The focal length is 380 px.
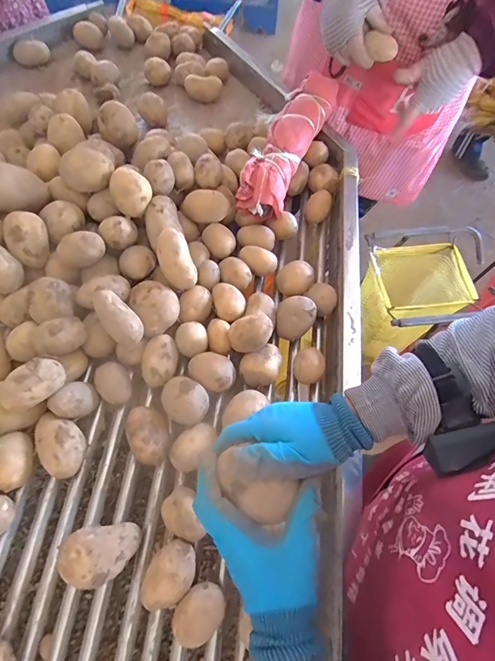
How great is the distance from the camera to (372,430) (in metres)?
0.33

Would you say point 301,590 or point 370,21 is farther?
point 370,21

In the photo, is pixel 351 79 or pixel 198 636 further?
pixel 351 79

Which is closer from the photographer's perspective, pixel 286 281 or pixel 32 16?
pixel 286 281

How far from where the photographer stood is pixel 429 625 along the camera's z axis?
0.24m

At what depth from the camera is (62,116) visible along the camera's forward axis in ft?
2.15

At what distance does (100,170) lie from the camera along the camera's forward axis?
1.850 feet

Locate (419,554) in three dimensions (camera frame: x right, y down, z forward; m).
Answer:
(0.126, 0.163, 0.275)

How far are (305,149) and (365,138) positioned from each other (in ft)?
1.21

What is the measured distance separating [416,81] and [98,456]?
34.12 inches

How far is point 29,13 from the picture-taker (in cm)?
90.1

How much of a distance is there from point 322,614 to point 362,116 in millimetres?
978

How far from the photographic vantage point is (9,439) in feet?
1.54

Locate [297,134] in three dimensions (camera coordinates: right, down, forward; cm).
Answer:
(8.8, -34.7, 66.5)

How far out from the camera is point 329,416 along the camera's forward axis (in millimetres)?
331

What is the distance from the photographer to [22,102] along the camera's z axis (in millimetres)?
713

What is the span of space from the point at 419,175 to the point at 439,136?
122 mm

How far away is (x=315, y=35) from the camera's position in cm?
84.0

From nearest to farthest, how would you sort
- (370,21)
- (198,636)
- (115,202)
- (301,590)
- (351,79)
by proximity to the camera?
(301,590) < (198,636) < (115,202) < (370,21) < (351,79)

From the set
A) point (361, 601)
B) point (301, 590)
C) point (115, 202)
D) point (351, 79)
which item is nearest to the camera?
point (301, 590)

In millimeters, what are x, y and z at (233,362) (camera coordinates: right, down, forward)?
(-20, 47, 547)

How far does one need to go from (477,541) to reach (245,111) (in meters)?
0.93

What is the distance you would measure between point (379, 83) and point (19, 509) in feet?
3.32
